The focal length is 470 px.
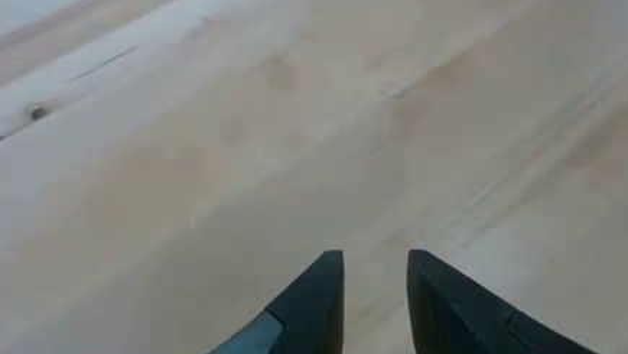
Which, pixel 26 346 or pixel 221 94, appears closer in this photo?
pixel 26 346

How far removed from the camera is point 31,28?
19.8 cm

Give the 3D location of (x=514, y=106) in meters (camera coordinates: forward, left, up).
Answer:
(0.205, -0.090, 0.032)

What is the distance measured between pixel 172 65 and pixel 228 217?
69mm

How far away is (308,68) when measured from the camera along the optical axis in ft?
0.66

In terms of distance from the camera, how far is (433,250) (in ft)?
0.59

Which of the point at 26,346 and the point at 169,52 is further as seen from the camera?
the point at 169,52

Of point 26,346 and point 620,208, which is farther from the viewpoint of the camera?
point 620,208

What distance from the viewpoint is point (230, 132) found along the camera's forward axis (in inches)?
7.48

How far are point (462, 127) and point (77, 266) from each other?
160 mm

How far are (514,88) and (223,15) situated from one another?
0.438 ft

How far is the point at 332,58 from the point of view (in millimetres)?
205

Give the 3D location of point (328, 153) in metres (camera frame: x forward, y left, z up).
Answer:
(0.190, -0.006, 0.009)

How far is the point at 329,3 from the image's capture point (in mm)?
214

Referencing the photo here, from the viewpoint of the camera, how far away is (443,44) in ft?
0.70

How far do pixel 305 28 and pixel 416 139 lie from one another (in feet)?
0.23

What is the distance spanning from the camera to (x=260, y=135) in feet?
0.62

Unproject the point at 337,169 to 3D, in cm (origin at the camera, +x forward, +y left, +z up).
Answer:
(18.9, -0.9, 0.3)

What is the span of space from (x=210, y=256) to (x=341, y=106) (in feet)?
0.27

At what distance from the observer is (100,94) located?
7.52 inches

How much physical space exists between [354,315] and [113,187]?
0.10m
